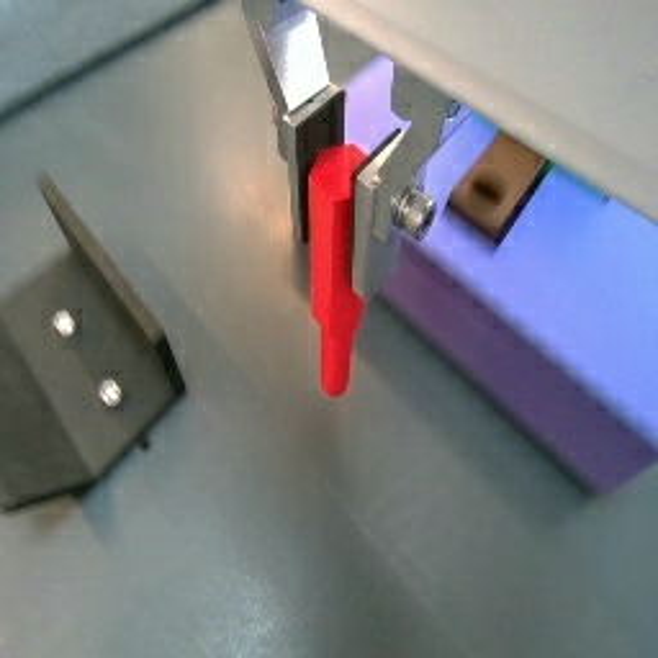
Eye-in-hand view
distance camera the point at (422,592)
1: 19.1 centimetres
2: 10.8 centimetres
1

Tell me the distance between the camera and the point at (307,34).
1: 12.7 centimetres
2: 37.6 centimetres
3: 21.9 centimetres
1

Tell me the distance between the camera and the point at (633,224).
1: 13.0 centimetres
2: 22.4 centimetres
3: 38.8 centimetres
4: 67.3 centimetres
2

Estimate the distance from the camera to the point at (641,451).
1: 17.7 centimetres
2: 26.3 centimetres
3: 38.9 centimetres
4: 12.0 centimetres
1

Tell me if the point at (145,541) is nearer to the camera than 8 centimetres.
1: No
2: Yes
1

